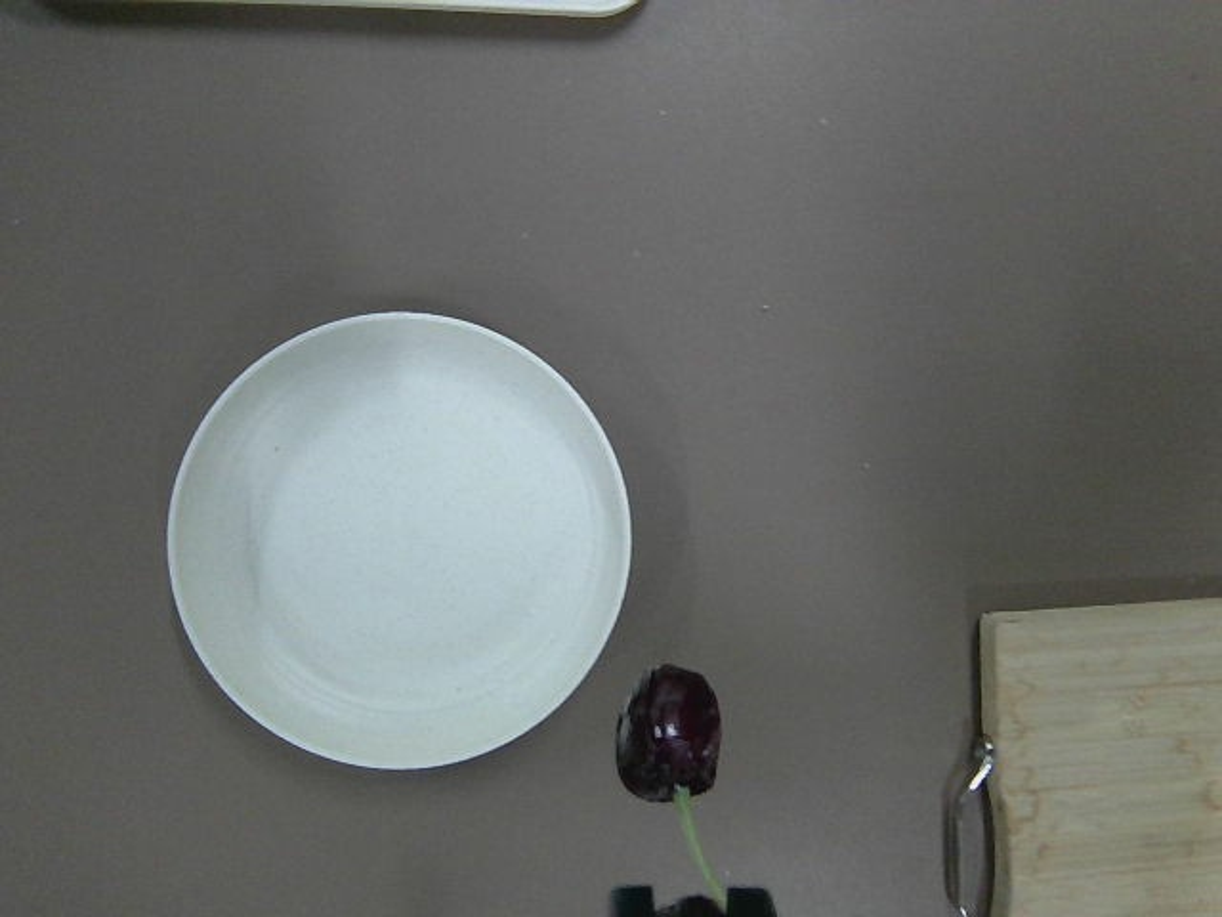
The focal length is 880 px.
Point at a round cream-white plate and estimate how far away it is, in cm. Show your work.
Location: (401, 537)
Opposite edges: (167, 541), (631, 541)
Apparent size = 631 - 167 = 464 px
Real size ≈ 19.8 cm
Depth = focal length * real size / apparent size = 880 * 19.8 / 464 = 37.6 cm
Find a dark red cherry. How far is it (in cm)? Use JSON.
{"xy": [673, 732], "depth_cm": 18.4}
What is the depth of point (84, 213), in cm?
39.8
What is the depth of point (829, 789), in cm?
43.5
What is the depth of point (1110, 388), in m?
0.45
